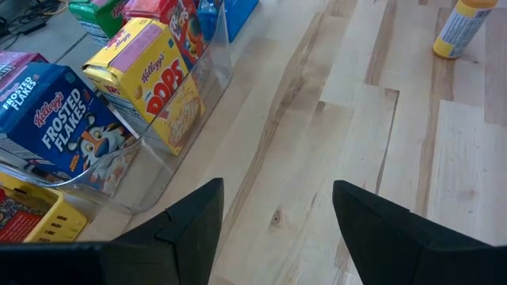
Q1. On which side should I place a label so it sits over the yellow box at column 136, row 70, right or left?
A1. Left.

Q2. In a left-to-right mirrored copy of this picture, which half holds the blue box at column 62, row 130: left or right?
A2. Right.

